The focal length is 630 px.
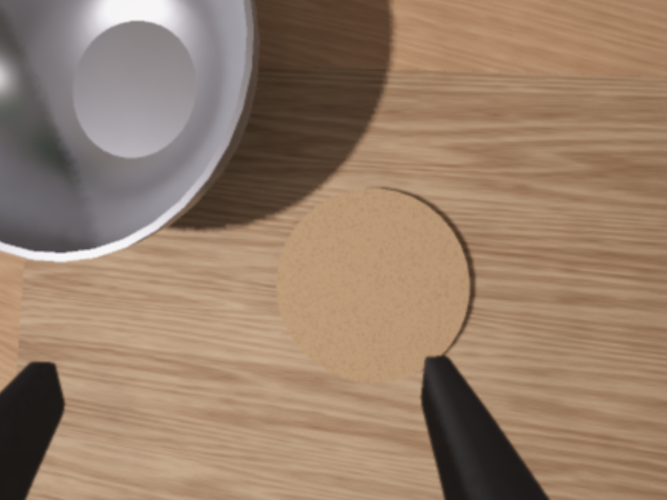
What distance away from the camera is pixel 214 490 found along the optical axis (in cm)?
32.5

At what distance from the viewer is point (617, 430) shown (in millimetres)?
284

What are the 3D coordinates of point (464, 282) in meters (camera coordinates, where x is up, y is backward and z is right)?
(-0.015, -0.294, 0.061)

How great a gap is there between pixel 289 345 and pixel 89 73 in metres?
0.181

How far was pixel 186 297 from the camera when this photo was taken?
12.92 inches

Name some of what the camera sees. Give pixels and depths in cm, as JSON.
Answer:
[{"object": "bowl", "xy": [71, 66], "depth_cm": 33.7}, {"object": "coaster", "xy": [372, 285], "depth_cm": 30.3}]

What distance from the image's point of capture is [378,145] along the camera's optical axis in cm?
30.7

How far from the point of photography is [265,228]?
0.319m

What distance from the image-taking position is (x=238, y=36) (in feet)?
0.969

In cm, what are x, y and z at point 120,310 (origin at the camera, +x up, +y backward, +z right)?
(-3.3, -33.6, -11.6)

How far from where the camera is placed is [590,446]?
0.286 m

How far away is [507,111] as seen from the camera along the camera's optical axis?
0.294 meters

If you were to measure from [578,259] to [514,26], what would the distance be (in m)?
0.111
